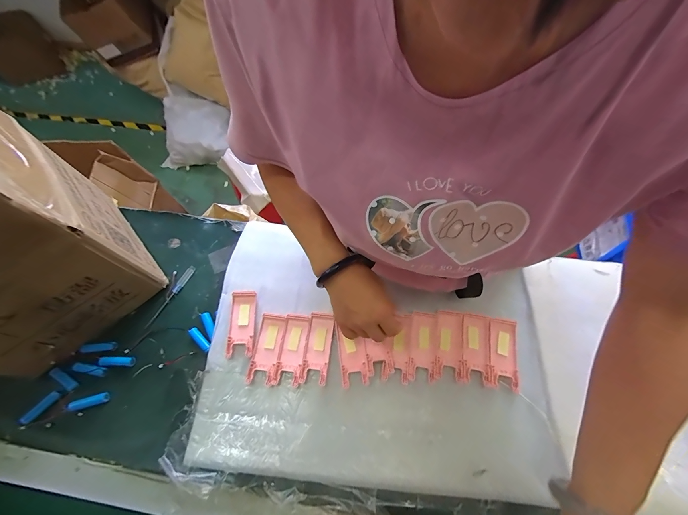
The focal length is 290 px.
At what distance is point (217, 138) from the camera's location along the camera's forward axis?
1.514m

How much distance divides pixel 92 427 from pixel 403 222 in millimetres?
520

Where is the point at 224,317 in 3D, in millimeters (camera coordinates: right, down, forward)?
(-192, 96, 465)

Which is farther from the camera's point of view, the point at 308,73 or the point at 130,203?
the point at 130,203

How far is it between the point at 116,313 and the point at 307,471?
37.8 cm

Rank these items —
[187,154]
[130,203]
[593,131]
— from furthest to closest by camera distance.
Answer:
[187,154] → [130,203] → [593,131]

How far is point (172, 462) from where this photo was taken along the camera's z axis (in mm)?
386

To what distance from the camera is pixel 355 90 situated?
201 millimetres

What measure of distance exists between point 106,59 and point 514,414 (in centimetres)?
223.3

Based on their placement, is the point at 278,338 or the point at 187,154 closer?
the point at 278,338

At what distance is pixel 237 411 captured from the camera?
0.405 metres

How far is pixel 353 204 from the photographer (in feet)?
0.840

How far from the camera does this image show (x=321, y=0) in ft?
0.564

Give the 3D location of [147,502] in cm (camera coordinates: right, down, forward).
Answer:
(-24.8, 31.0, 36.8)

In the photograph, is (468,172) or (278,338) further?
(278,338)

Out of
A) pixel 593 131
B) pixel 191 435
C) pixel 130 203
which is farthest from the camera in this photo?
pixel 130 203

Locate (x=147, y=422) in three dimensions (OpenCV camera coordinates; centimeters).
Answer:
(-28.5, 23.9, 42.1)

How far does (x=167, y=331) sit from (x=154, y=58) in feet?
5.656

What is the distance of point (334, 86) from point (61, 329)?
49.8 centimetres

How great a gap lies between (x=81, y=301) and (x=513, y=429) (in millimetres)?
619

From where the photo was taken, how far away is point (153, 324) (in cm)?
48.3

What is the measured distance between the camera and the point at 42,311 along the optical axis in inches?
14.62

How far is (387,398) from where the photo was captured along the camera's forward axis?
1.377ft
